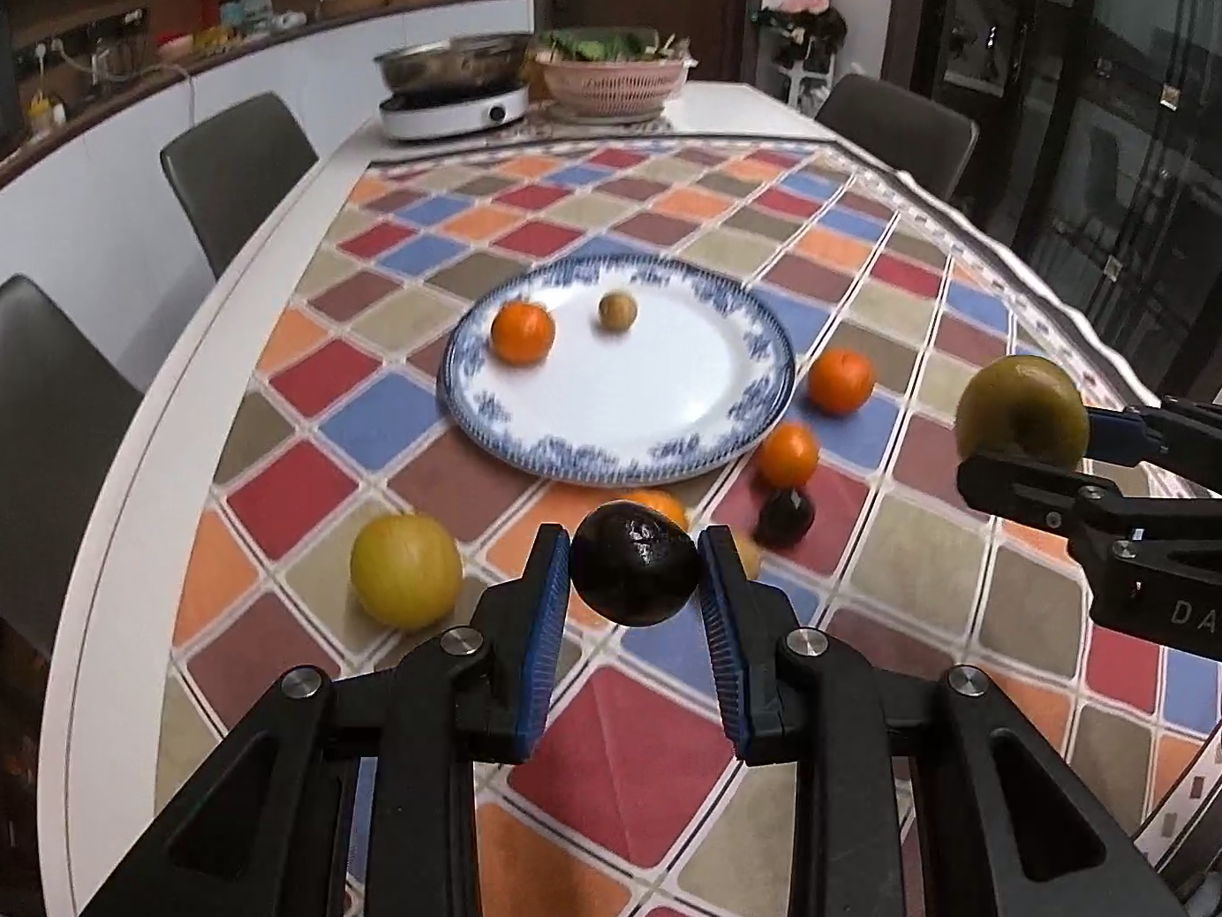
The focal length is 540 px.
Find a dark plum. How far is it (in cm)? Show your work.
Position in the image: (636, 565)
Endpoints: (597, 613), (667, 516)
Span in pixels = sqrt((667 - 597)^2 + (613 - 516)^2) = 120 px
Real span ≈ 2.6 cm
Depth = focal length * real span / span in pixels = 540 * 2.6 / 120 = 11.7 cm
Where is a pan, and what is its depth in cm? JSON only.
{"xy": [457, 67], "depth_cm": 65.0}
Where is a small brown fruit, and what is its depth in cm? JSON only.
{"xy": [618, 312], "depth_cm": 35.3}
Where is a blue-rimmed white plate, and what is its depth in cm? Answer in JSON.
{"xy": [640, 387], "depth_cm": 32.4}
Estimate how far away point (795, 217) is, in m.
0.53
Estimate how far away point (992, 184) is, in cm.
138.9
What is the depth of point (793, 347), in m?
0.34
